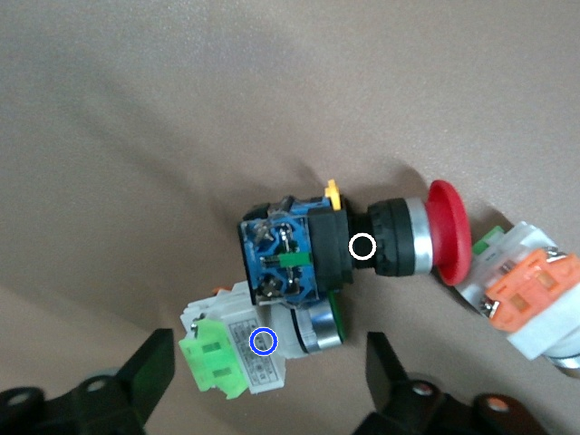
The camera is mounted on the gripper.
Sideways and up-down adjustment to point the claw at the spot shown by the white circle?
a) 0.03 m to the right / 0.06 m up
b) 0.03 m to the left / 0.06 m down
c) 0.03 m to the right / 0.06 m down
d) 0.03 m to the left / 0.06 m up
a)
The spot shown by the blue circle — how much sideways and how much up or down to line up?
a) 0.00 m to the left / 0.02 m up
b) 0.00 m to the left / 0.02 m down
a)
